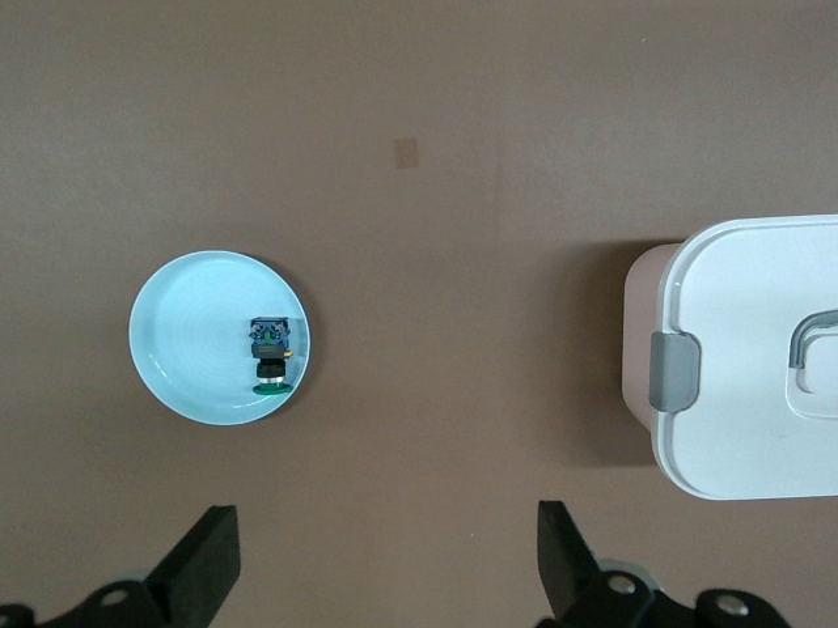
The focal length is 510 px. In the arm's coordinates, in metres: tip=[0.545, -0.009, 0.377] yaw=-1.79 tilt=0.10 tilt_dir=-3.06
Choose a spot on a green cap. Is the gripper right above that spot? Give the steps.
Green cap: pixel (269, 353)
Going straight down, the gripper lands at: (403, 314)
Gap right in the picture ~ -0.135 m
Gap up in the picture ~ -0.031 m
Picture right, in the arm's axes = (cos(yaw), sin(yaw)) = (cos(-1.79), sin(-1.79)) = (-0.217, -0.976)
Picture up, in the arm's axes = (-sin(yaw), cos(yaw)) = (0.976, -0.217)
Move = gap right * picture right + gap up * picture up = -0.135 * (-0.217, -0.976) + (-0.031) * (0.976, -0.217) = (-0.001, 0.138) m
New position = tip + move = (0.545, -0.009) + (-0.001, 0.138) = (0.544, 0.129) m
Distance to move = sqrt((-0.001)**2 + 0.138**2) = 0.138 m
Lined up (within 0.02 m)? 0.138 >= 0.02, so no
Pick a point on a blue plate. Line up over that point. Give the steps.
Blue plate: pixel (190, 334)
Going straight down, the gripper lands at: (403, 314)
Gap right in the picture ~ -0.224 m
Gap up in the picture ~ -0.014 m
Picture right, in the arm's axes = (cos(yaw), sin(yaw)) = (cos(-1.79), sin(-1.79)) = (-0.217, -0.976)
Picture up, in the arm's axes = (-sin(yaw), cos(yaw)) = (0.976, -0.217)
Move = gap right * picture right + gap up * picture up = -0.224 * (-0.217, -0.976) + (-0.014) * (0.976, -0.217) = (0.035, 0.222) m
New position = tip + move = (0.545, -0.009) + (0.035, 0.222) = (0.580, 0.213) m
Distance to move = sqrt(0.035**2 + 0.222**2) = 0.225 m
Lined up before the move (within 0.02 m)? 0.225 >= 0.02, so no
